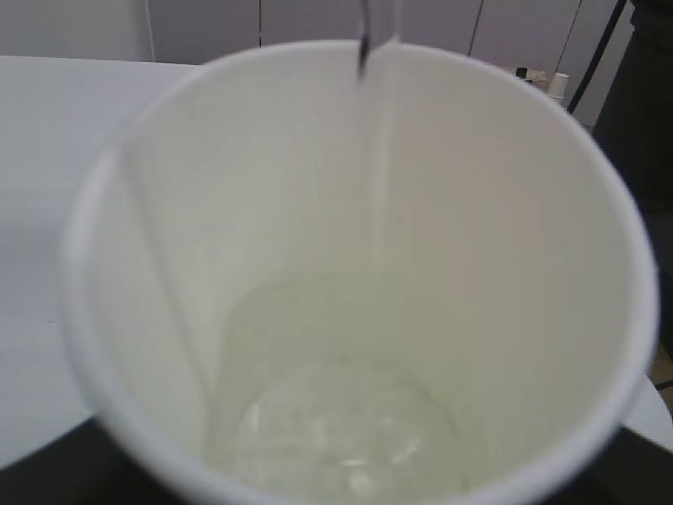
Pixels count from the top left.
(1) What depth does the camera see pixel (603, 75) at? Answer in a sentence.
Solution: I'd say 2.14 m.
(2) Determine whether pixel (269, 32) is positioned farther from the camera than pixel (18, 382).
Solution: yes
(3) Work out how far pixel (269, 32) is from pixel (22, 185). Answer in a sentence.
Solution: They're about 1.57 m apart.
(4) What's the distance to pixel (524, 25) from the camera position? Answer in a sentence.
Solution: I'd estimate 1.99 m.
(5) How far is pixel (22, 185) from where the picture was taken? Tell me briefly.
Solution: Maybe 0.33 m.
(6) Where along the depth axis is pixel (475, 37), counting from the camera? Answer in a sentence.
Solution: Pixel (475, 37) sits about 1.97 m away.
